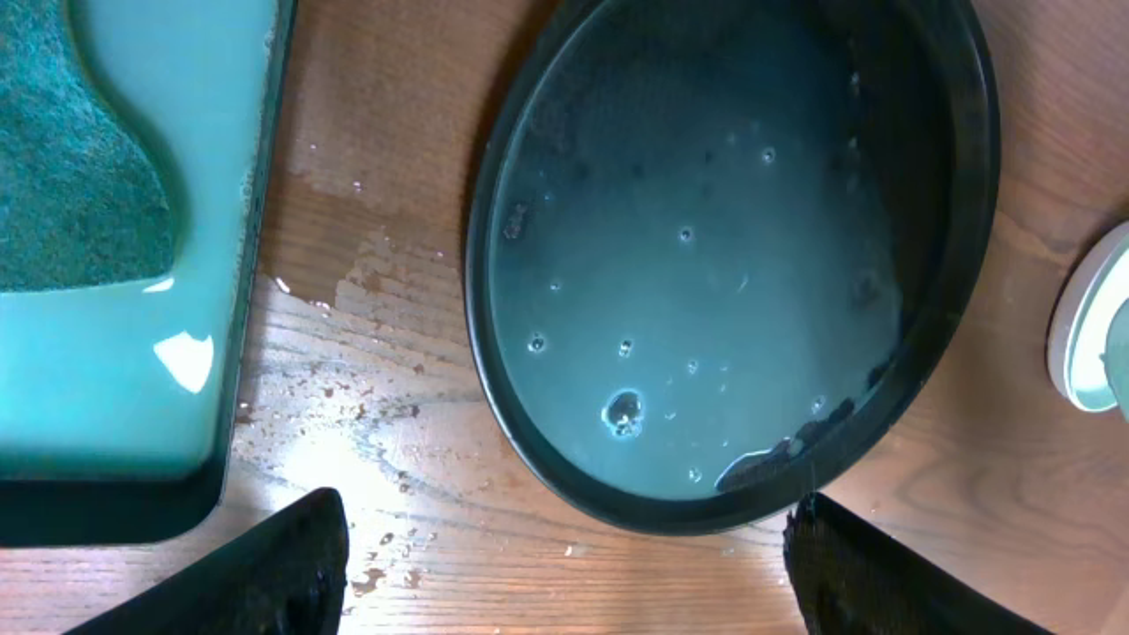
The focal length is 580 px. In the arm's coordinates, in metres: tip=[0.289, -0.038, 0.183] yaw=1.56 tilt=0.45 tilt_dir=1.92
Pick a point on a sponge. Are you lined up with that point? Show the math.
Sponge: at (71, 159)
Where the gripper would land: (398, 276)
Gap right in the image ≈ -0.106 m
Gap up in the image ≈ 0.052 m
Image right, in the arm's axes = (cos(yaw), sin(yaw)) = (cos(1.56), sin(1.56)) = (0.011, 1.000)
Image up, in the arm's axes = (-sin(yaw), cos(yaw)) = (-1.000, 0.011)
Move = gap right × image right + gap up × image up = -0.106 × (0.011, 1.000) + 0.052 × (-1.000, 0.011) = (-0.053, -0.105) m
Target = tip + move = (0.289, -0.038) + (-0.053, -0.105) = (0.236, -0.143) m
Length of the move = √((-0.053)² + (-0.105)²) = 0.118 m
Lined up (within 0.02 m)? 0.118 ≥ 0.02, so no
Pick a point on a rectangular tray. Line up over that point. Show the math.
Rectangular tray: at (106, 388)
Where the gripper would land: (398, 276)
Gap right in the image ≈ -0.118 m
Gap up in the image ≈ -0.037 m
Image right, in the arm's axes = (cos(yaw), sin(yaw)) = (cos(1.56), sin(1.56)) = (0.011, 1.000)
Image up, in the arm's axes = (-sin(yaw), cos(yaw)) = (-1.000, 0.011)
Move = gap right × image right + gap up × image up = -0.118 × (0.011, 1.000) + (-0.037) × (-1.000, 0.011) = (0.036, -0.118) m
Target = tip + move = (0.289, -0.038) + (0.036, -0.118) = (0.325, -0.156) m
Length of the move = √(0.036² + (-0.118)²) = 0.123 m
Lined up before moving (within 0.02 m)? 0.123 ≥ 0.02, so no
